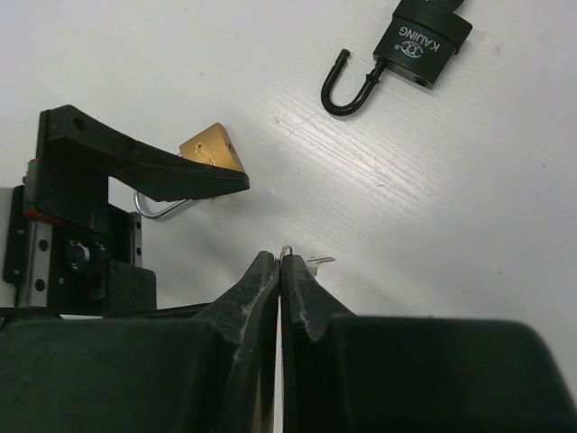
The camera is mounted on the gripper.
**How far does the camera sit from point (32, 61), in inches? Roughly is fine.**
roughly 16in

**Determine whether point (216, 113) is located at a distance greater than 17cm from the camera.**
yes

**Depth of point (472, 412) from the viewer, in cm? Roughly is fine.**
roughly 3cm

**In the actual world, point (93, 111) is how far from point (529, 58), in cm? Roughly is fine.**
roughly 40cm

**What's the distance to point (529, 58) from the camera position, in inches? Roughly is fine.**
roughly 10in

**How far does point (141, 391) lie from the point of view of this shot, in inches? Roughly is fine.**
roughly 1in

